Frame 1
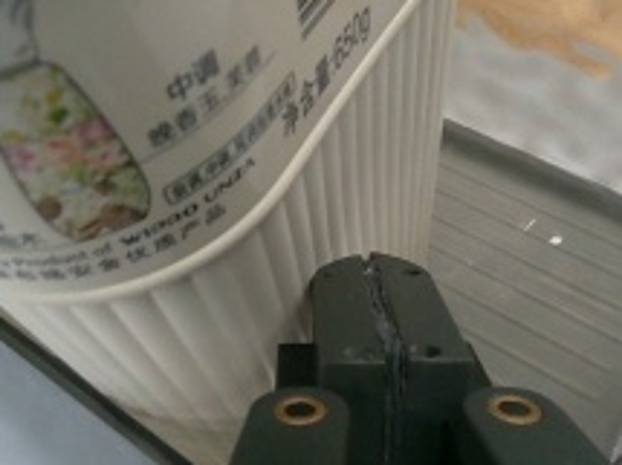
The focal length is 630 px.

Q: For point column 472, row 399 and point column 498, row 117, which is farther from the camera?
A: Point column 498, row 117
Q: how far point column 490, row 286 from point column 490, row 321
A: 12 millimetres
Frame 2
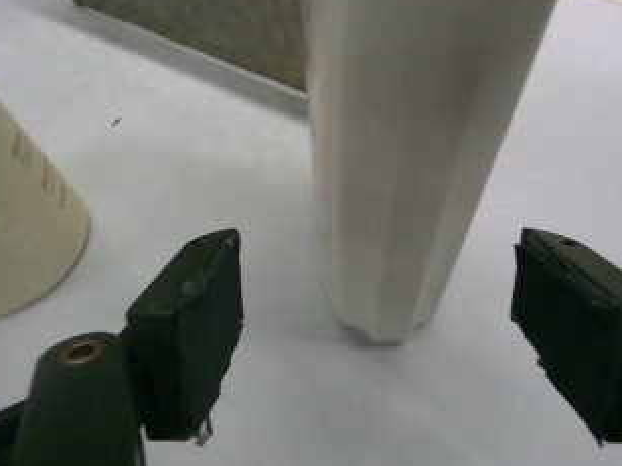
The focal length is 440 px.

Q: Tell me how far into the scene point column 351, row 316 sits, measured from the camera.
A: 175 millimetres
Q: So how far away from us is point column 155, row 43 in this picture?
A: 306 millimetres
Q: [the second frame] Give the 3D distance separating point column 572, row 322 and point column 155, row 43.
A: 312 millimetres
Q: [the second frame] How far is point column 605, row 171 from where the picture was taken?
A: 223 millimetres
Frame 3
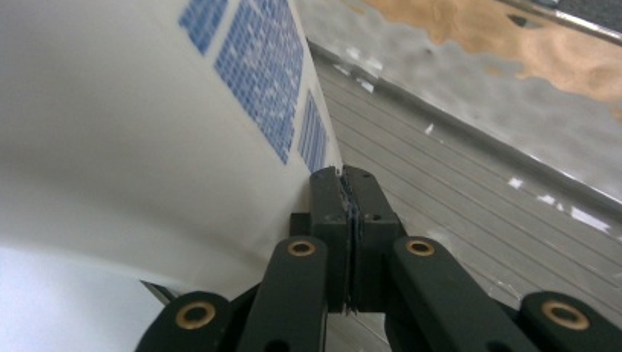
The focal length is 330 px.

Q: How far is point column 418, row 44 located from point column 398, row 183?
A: 71 millimetres
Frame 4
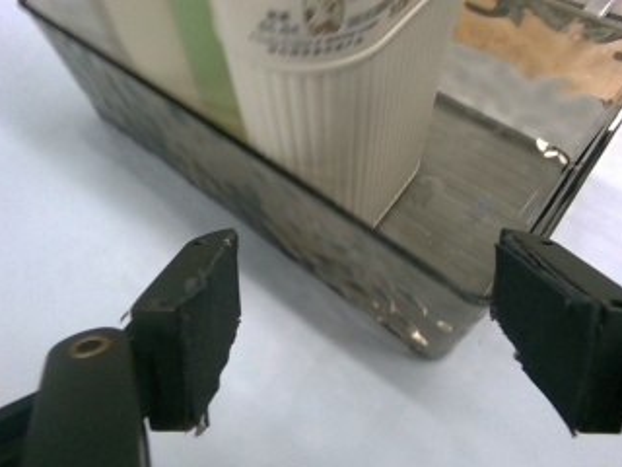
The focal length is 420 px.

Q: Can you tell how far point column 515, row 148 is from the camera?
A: 239 millimetres
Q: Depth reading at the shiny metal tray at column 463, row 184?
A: 231 millimetres
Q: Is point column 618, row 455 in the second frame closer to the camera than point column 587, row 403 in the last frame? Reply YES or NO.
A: NO
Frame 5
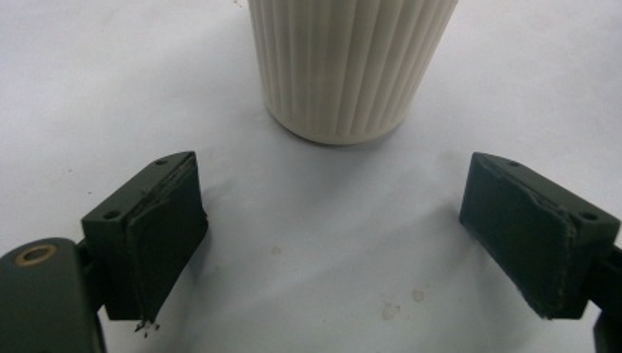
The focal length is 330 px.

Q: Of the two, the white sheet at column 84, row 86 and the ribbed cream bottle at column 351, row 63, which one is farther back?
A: The white sheet
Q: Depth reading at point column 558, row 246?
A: 62 millimetres
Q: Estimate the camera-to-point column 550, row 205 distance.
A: 65 millimetres
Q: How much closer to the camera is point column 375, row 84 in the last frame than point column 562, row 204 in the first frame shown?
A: 116 millimetres
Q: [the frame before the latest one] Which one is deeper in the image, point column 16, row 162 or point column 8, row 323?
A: Point column 16, row 162
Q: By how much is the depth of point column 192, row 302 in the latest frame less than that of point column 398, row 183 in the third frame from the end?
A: 82 millimetres
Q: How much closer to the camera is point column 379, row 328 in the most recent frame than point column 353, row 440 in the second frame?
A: 75 millimetres
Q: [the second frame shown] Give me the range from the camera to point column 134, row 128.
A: 263 millimetres
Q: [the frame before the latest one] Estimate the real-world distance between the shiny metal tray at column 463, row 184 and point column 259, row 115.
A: 140 millimetres
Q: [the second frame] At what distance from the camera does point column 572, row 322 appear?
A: 76 millimetres
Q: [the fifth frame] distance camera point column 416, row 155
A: 114 millimetres
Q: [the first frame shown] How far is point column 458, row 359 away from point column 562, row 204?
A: 143 millimetres
